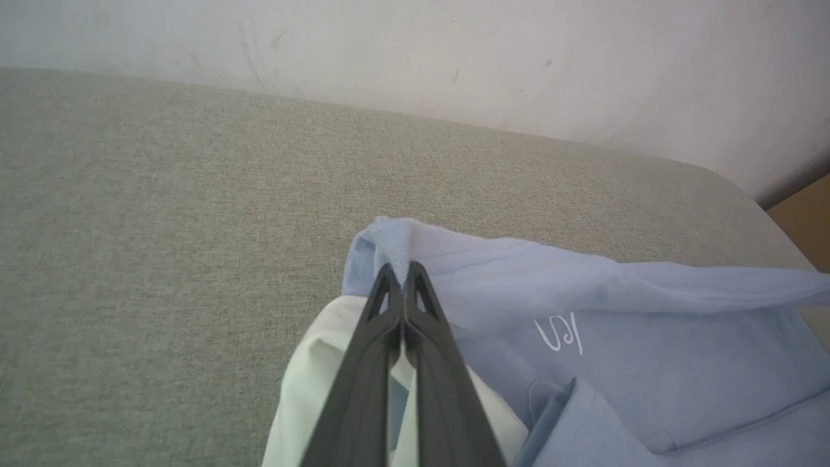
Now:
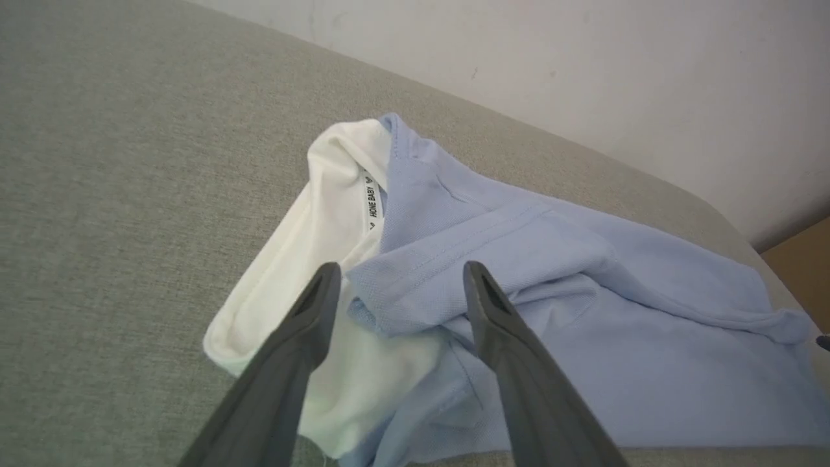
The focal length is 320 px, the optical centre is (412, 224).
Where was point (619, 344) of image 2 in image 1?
out of view
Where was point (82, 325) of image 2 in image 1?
out of view
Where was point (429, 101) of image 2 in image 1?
[410, 162]
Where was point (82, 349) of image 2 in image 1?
out of view
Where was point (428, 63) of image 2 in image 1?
[397, 75]
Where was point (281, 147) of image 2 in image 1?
[223, 358]
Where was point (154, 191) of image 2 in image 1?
out of view
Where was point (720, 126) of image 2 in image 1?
[730, 95]
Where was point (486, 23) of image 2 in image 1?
[462, 21]
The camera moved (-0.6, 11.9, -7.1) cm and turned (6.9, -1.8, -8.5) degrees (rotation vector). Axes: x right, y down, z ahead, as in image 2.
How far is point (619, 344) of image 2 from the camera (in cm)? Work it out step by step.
In image 1: out of view, so can't triangulate
Estimated depth ≈ 21.5 cm
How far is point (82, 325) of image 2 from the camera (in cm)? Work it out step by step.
In image 1: out of view, so can't triangulate
Estimated depth ≈ 12.2 cm
